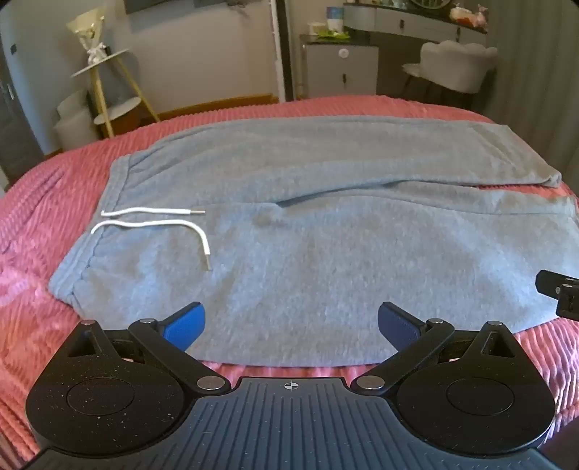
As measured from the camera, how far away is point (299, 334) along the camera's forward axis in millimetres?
241

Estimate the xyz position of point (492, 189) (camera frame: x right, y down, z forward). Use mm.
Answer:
(345, -83, 362)

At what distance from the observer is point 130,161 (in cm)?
42.1

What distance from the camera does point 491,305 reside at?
0.766ft

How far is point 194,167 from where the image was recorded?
39.9cm

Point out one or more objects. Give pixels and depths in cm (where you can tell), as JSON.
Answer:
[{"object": "pants", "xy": [308, 260], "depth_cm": 29.3}, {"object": "pink bedspread", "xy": [33, 224]}]

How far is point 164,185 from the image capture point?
0.379 m

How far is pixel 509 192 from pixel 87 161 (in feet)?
3.015

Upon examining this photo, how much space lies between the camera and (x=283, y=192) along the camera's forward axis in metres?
0.342

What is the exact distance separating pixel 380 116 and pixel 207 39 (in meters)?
1.592

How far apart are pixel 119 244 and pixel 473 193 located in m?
0.514

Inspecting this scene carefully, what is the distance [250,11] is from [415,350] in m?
1.941

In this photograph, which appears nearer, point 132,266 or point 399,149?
point 132,266

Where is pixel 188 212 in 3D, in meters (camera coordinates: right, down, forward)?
(-0.130, -0.032, 0.331)

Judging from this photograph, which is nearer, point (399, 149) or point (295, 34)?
point (399, 149)

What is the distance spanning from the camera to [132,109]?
4.997 ft

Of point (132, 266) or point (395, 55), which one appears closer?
point (132, 266)

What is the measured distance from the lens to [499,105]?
112.2 centimetres
